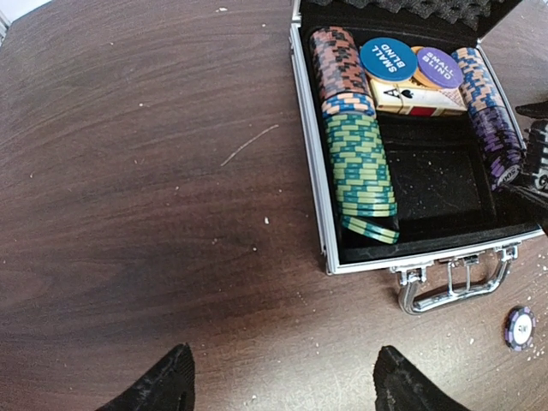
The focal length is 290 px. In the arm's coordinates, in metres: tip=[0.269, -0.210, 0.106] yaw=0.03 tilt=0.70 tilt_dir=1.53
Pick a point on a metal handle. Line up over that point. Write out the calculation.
Metal handle: at (412, 278)
Spot straight below the gripper: (275, 330)
Gap right in the picture: about 0.088 m
Gap up in the picture: about 0.032 m
Picture right, in the arm's axes = (cos(yaw), sin(yaw)) = (cos(0.03), sin(0.03)) = (1.000, 0.030)
Picture up, in the arm's axes = (-sin(yaw), cos(yaw)) = (-0.030, 1.000)
Move = gap right * picture right + gap up * picture up = 0.088 * (1.000, 0.030) + 0.032 * (-0.030, 1.000) = (0.087, 0.035) m
New position = tip + move = (0.269, -0.210) + (0.087, 0.035) = (0.356, -0.175) m
Distance to move = sqrt(0.087^2 + 0.035^2) = 0.094 m
Lined up before the move (within 0.02 m)? 0.094 >= 0.02, so no
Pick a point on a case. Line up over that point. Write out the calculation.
Case: at (454, 220)
Spot straight below the gripper: (275, 330)
Gap right in the picture: about 0.142 m
Gap up in the picture: about 0.077 m
Picture right, in the arm's axes = (cos(yaw), sin(yaw)) = (cos(0.03), sin(0.03)) = (1.000, 0.030)
Picture up, in the arm's axes = (-sin(yaw), cos(yaw)) = (-0.030, 1.000)
Move = gap right * picture right + gap up * picture up = 0.142 * (1.000, 0.030) + 0.077 * (-0.030, 1.000) = (0.140, 0.081) m
New position = tip + move = (0.269, -0.210) + (0.140, 0.081) = (0.409, -0.129) m
Distance to move = sqrt(0.140^2 + 0.081^2) = 0.162 m
Lined up before the move (within 0.02 m)? 0.162 >= 0.02, so no
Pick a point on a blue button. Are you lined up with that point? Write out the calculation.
Blue button: at (387, 57)
Spot straight below the gripper: (275, 330)
Gap right in the picture: about 0.087 m
Gap up in the picture: about 0.203 m
Picture right, in the arm's axes = (cos(yaw), sin(yaw)) = (cos(0.03), sin(0.03)) = (1.000, 0.030)
Picture up, in the arm's axes = (-sin(yaw), cos(yaw)) = (-0.030, 1.000)
Move = gap right * picture right + gap up * picture up = 0.087 * (1.000, 0.030) + 0.203 * (-0.030, 1.000) = (0.081, 0.206) m
New position = tip + move = (0.269, -0.210) + (0.081, 0.206) = (0.350, -0.004) m
Distance to move = sqrt(0.081^2 + 0.206^2) = 0.221 m
Lined up (within 0.02 m)? 0.221 >= 0.02, so no
